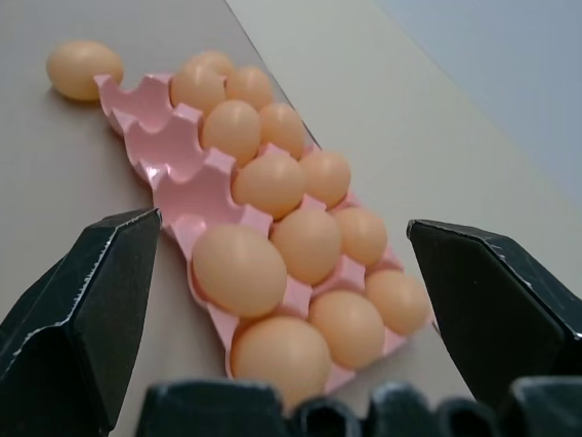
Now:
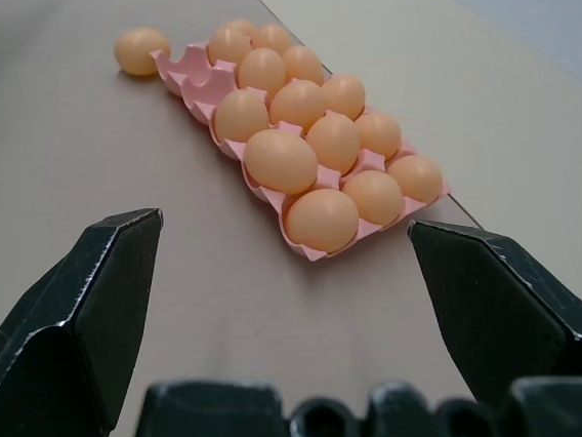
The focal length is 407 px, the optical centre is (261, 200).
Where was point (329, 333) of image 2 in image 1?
out of view
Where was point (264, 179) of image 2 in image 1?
[215, 293]
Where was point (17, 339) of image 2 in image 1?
on the gripper
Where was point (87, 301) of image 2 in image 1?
on the gripper
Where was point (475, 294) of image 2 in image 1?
on the gripper
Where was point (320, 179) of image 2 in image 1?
[286, 298]
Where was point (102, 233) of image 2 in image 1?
on the gripper
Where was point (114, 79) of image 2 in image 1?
[44, 98]
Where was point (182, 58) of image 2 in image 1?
[136, 90]
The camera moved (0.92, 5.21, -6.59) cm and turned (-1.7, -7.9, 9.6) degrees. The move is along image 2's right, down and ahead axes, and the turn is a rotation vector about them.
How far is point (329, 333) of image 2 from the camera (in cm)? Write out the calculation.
In image 1: out of view, so can't triangulate
Estimated depth: about 22.6 cm
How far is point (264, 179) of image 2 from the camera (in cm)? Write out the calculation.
In image 1: (215, 293)
Lens distortion: small
Without the rotation = (215, 293) rotated by (1.7, 7.9, -9.6) degrees = (286, 282)
Shift in y = 282 - 179 = 103 px
Pixels from centre = 282 - 200 = 82 px
Depth = (focal length * move down - pixels from centre * move ahead) / shift = (407 * 5.21 - 82 * (-6.59)) / 103 = (2120.47 - (-540.38)) / 103 = 2660.85 / 103 = 25.8 cm
